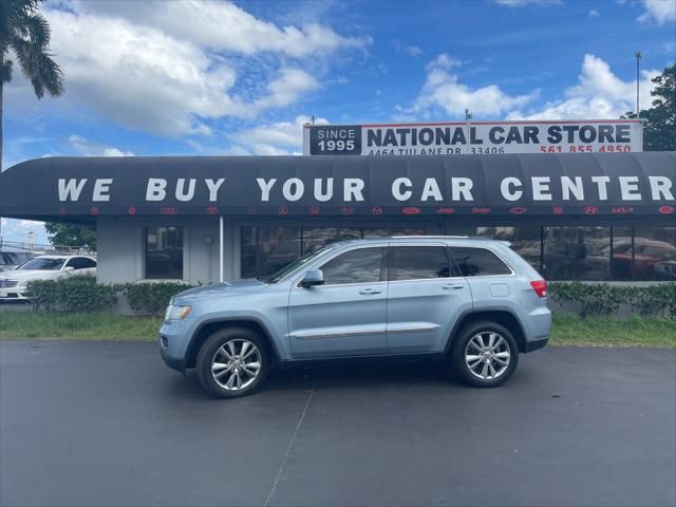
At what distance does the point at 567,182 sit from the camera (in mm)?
10789

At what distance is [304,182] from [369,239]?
4772 mm

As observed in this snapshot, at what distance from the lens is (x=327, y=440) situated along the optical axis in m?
4.79

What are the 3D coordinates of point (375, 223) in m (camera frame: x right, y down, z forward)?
(0.90, -0.72, 12.38)

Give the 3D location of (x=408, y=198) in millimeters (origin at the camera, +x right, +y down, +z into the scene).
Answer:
(1482, -1170, 10867)

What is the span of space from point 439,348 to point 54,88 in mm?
18165

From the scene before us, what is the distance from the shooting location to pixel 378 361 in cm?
635

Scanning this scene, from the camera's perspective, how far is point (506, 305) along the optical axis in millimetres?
6426

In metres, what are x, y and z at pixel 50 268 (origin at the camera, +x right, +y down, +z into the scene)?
(-8.85, 0.47, 15.84)

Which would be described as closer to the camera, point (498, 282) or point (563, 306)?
point (498, 282)

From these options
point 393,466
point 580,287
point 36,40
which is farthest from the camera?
point 36,40

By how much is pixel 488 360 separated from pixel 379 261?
182cm

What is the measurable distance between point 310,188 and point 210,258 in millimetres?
3318

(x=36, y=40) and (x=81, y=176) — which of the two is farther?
(x=36, y=40)

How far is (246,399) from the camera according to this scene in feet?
19.5

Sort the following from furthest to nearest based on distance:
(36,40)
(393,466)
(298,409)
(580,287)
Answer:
(36,40) → (580,287) → (298,409) → (393,466)

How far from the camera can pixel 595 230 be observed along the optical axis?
475 inches

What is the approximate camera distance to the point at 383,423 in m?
5.23

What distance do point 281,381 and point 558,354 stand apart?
4532mm

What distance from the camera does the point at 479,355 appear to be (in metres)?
6.39

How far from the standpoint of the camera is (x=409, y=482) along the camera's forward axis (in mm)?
3996

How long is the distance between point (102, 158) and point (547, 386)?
414 inches

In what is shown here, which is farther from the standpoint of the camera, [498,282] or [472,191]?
[472,191]
